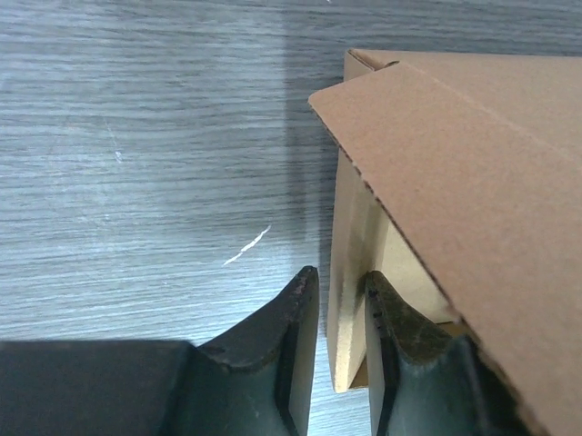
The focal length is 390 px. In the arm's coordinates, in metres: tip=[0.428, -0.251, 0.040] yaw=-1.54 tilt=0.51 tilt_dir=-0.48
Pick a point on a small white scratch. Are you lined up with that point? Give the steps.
Small white scratch: pixel (267, 229)
Where the gripper would land: (337, 267)
Gap right in the picture ~ -0.024 m
Gap up in the picture ~ 0.010 m
Picture right, in the arm's axes = (cos(yaw), sin(yaw)) = (cos(-1.54), sin(-1.54)) = (0.031, -1.000)
Picture up, in the arm's axes = (-sin(yaw), cos(yaw)) = (1.000, 0.031)
Move = gap right * picture right + gap up * picture up = -0.024 * (0.031, -1.000) + 0.010 * (1.000, 0.031) = (0.009, 0.024) m
Target = tip + move = (0.428, -0.251) + (0.009, 0.024) = (0.437, -0.227) m
Distance to move = sqrt(0.009**2 + 0.024**2) = 0.026 m
Lined up (within 0.02 m)? 0.026 >= 0.02, so no
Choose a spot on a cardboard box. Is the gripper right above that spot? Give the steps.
Cardboard box: pixel (540, 163)
Where the gripper would land: (337, 267)
Gap right in the picture ~ 0.022 m
Gap up in the picture ~ 0.057 m
Picture right, in the arm's axes = (cos(yaw), sin(yaw)) = (cos(-1.54), sin(-1.54)) = (0.031, -1.000)
Picture up, in the arm's axes = (-sin(yaw), cos(yaw)) = (1.000, 0.031)
Move = gap right * picture right + gap up * picture up = 0.022 * (0.031, -1.000) + 0.057 * (1.000, 0.031) = (0.058, -0.020) m
Target = tip + move = (0.428, -0.251) + (0.058, -0.020) = (0.486, -0.271) m
Distance to move = sqrt(0.058**2 + (-0.020)**2) = 0.061 m
Lined up (within 0.02 m)? 0.061 >= 0.02, so no
